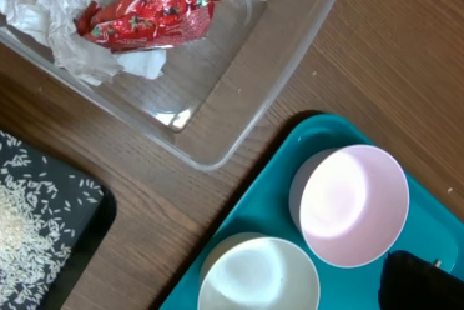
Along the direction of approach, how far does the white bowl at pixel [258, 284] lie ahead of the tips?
Approx. 22.4 centimetres.

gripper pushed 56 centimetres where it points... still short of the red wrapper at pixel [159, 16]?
No.

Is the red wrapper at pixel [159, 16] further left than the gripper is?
Yes.

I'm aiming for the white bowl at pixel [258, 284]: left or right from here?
Right.

